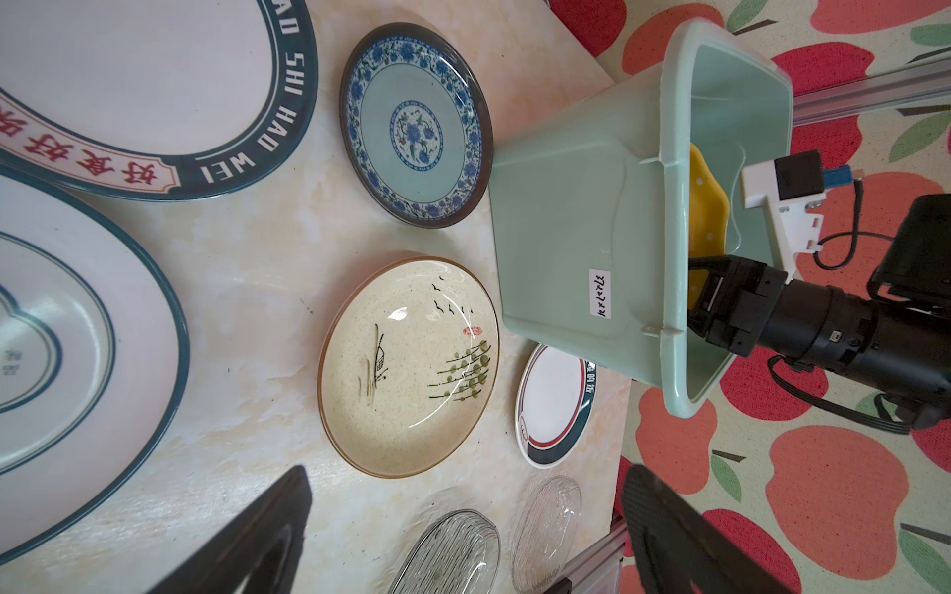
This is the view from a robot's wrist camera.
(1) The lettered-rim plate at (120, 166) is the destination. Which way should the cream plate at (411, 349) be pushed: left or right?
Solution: left
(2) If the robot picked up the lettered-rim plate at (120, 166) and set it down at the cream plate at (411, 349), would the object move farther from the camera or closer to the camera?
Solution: farther
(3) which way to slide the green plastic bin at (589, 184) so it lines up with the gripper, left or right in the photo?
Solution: left
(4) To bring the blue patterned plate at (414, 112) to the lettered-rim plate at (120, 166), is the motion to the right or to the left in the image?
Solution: left
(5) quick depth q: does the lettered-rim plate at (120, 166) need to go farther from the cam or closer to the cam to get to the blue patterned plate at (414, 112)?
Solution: farther
